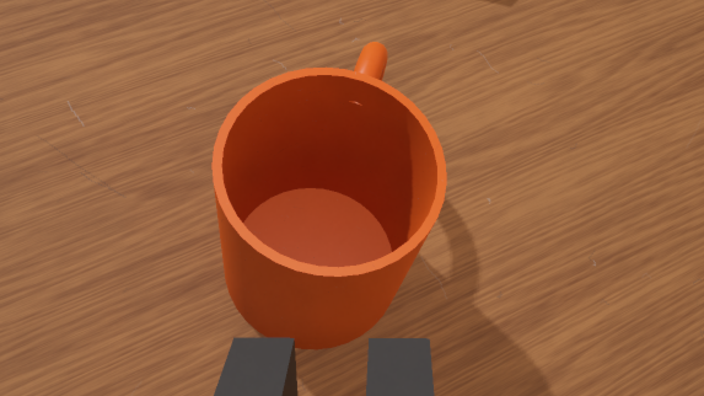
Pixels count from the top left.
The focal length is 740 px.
> Robot, how far forward along the gripper's axis is the mug at 324,199 from your fingertips, in cm?
19
> aligned with the mug at 324,199 within 2.8 cm?
no
> how far left or right do the fingers have to go to be in line with the spot at 468,44
[cm] Count right as positive.
5
> the depth at the spot at 468,44, in cm?
37
